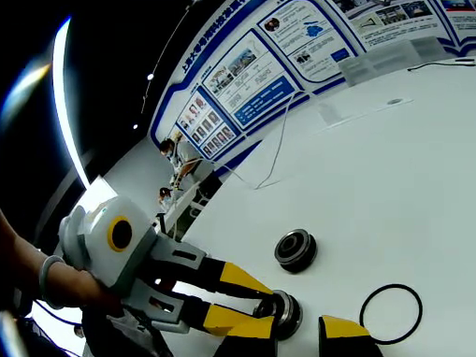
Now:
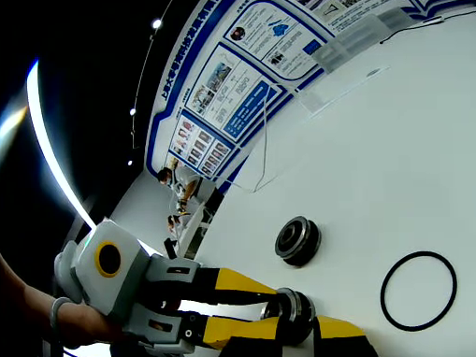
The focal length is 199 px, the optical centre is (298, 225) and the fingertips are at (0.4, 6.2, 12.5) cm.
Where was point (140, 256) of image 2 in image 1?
[149, 234]
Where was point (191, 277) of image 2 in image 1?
[197, 264]
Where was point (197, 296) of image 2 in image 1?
[197, 281]
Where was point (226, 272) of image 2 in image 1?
[231, 266]
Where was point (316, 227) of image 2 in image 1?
[315, 242]
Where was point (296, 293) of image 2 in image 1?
[290, 297]
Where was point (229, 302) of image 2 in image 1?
[227, 292]
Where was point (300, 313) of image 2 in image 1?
[291, 315]
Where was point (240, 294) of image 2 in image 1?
[241, 289]
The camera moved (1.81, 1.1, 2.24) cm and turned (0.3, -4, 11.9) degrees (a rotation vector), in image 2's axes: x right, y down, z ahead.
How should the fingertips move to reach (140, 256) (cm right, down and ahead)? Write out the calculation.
Match in image 1: (149, 234)
Lens distortion: too large to triangulate
Depth ≈ 13.1 cm
Right of the camera ≈ -13.7 cm
Down from the camera ≈ 2.7 cm
Offset = (right, down, depth) - fingertips = (-13.7, 2.7, 13.1) - (0.4, 6.2, 12.5) = (-14.1, -3.5, 0.6) cm
Between the fingers? no
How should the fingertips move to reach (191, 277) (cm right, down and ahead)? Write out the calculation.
Match in image 1: (197, 264)
Lens distortion: too large to triangulate
Depth ≈ 13.8 cm
Right of the camera ≈ -8.5 cm
Down from the camera ≈ 4.1 cm
Offset = (right, down, depth) - fingertips = (-8.5, 4.1, 13.8) - (0.4, 6.2, 12.5) = (-8.9, -2.1, 1.3) cm
Between the fingers? no
